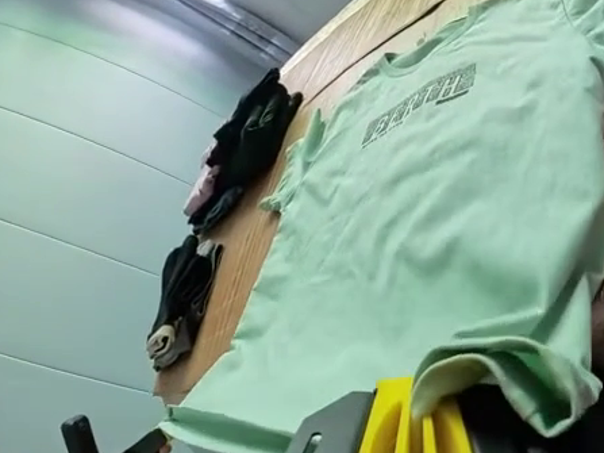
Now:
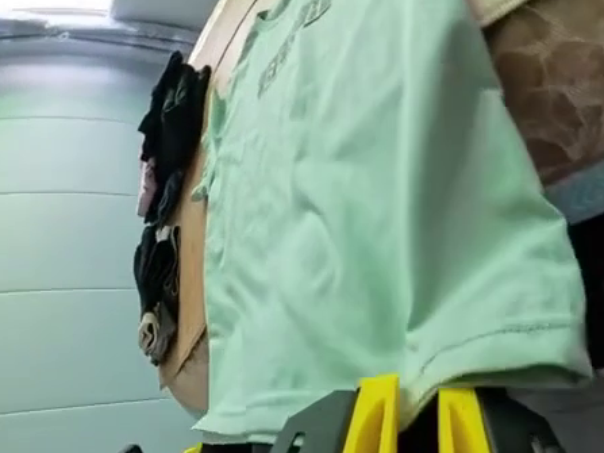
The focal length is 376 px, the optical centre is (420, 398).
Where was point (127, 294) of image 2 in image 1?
[150, 278]
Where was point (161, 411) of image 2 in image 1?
[137, 402]
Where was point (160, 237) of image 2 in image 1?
[201, 250]
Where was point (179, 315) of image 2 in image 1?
[198, 335]
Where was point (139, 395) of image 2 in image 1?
[126, 381]
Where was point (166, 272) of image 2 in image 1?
[198, 291]
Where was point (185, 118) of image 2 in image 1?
[264, 142]
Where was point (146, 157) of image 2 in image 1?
[212, 163]
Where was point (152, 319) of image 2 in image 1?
[168, 332]
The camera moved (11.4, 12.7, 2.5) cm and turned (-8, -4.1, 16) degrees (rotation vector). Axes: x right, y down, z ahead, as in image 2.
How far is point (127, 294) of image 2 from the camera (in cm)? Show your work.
Match in image 1: (150, 278)
Lens distortion: too large to triangulate
Depth ~ 202.4 cm
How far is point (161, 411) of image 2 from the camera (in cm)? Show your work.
Match in image 1: (137, 402)
Lens distortion: too large to triangulate
Depth ~ 215.2 cm
